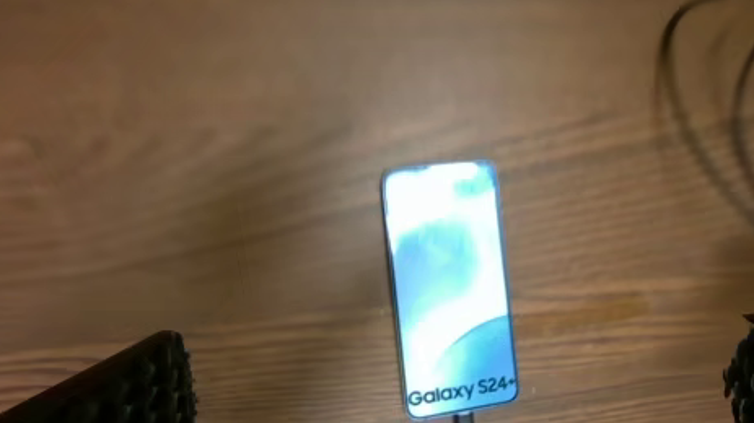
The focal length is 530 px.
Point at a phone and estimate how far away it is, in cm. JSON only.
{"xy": [442, 213], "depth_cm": 34.5}
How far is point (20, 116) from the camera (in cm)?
30.9
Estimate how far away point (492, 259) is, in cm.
35.0
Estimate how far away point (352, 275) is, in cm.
34.0
